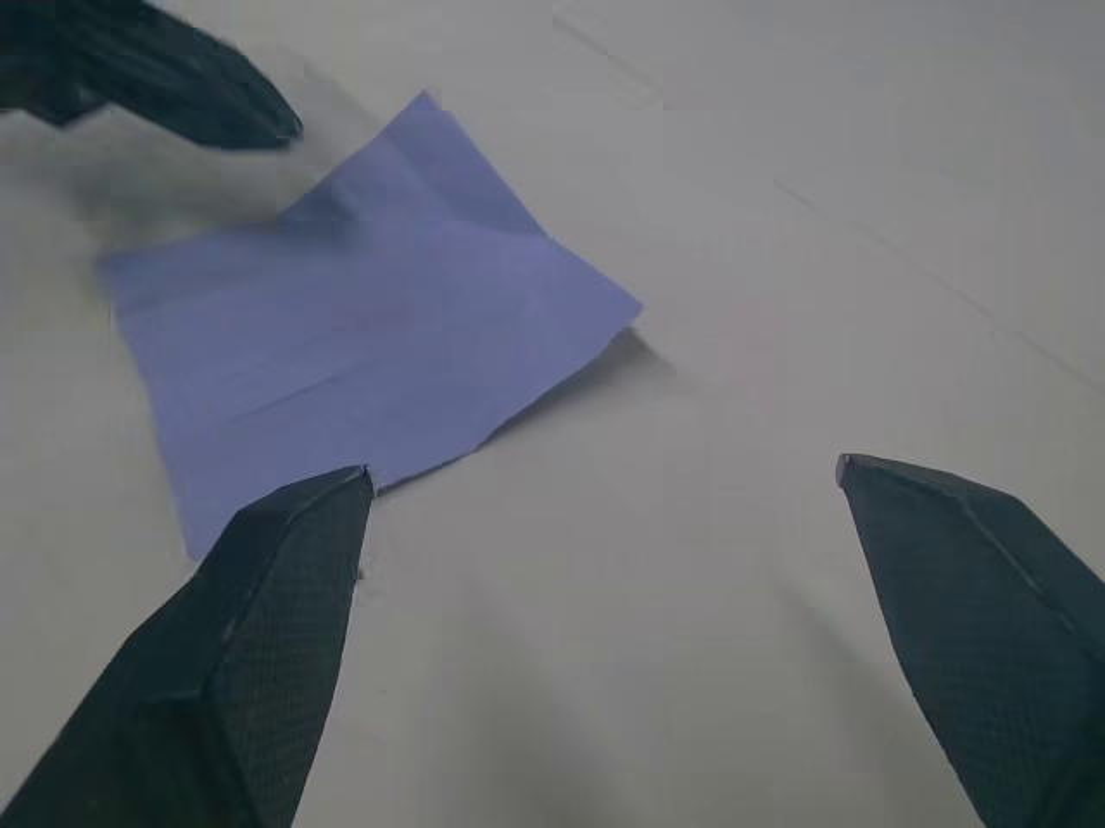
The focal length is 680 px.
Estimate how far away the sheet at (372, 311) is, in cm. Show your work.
Physical size ≈ 13.8 cm
Edge pixels: (156, 425), (540, 224)
Size in the image = √((540 − 156)² + (425 − 224)²) = 433 px
Distance from the camera = focal length × physical size / size in the image = 680 × 13.8 / 433 = 21.7 cm
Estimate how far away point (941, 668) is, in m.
0.075
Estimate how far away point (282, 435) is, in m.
0.187
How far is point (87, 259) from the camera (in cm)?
23.2
